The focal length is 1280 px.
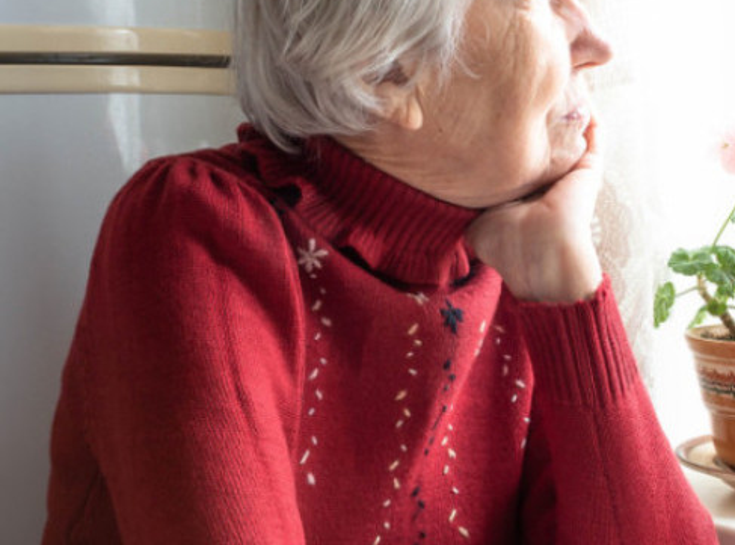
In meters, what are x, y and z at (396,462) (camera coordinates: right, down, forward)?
(0.02, 0.16, 1.08)

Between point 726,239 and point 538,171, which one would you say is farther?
point 726,239

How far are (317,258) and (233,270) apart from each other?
92 mm

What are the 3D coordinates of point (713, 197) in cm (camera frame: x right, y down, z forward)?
(42, -9, 152)

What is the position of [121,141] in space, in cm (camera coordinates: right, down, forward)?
(-26, -14, 136)

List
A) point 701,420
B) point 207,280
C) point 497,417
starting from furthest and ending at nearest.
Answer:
point 701,420 > point 497,417 > point 207,280

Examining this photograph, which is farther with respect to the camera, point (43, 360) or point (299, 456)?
point (43, 360)

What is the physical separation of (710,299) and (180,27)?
0.62 meters

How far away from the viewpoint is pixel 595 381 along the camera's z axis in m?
1.07

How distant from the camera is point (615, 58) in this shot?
4.20 ft

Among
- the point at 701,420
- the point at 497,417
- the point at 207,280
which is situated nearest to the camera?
the point at 207,280

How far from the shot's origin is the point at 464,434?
1.16 meters

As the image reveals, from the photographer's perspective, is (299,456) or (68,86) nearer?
(299,456)

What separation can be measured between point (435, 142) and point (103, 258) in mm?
280

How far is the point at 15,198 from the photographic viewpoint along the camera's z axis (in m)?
1.32

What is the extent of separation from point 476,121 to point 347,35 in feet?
0.41

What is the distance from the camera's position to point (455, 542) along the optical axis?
1.13 m

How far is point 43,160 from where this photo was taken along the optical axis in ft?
4.36

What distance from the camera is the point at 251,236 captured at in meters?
0.99

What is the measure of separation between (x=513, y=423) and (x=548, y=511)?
0.29ft

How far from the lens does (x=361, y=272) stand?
106cm

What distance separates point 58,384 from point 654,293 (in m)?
0.63

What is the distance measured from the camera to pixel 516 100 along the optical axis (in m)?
1.04
